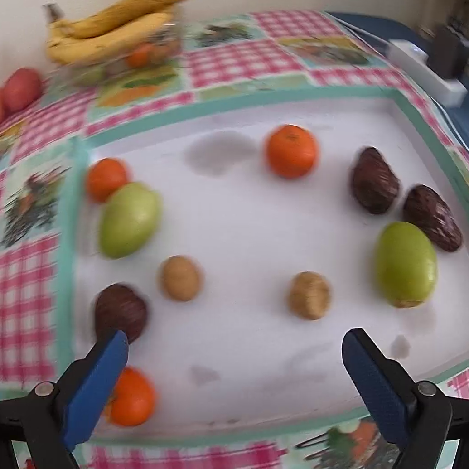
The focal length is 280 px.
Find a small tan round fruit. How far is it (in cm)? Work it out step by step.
Pixel: (308, 299)
Edges: (304, 318), (316, 273)
Size in the image = √((316 - 304)² + (318 - 273)²) = 47 px
True size ≈ 2.5 cm
Depth = focal length · true size / size in the image = 280 · 2.5 / 47 = 14.9 cm
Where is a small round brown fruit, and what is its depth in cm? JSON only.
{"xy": [119, 309], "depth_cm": 13.9}
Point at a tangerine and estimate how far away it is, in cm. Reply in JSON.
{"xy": [291, 150], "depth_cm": 17.0}
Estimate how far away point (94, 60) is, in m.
0.248
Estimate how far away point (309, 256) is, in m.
0.170
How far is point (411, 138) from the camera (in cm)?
19.7
